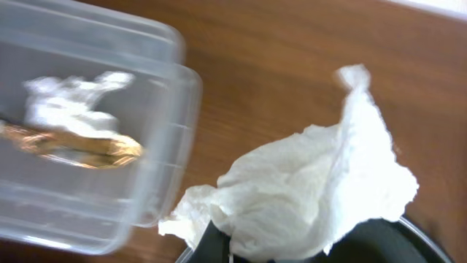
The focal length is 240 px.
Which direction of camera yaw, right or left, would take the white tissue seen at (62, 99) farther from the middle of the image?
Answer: Right
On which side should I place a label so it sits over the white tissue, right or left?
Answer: Left
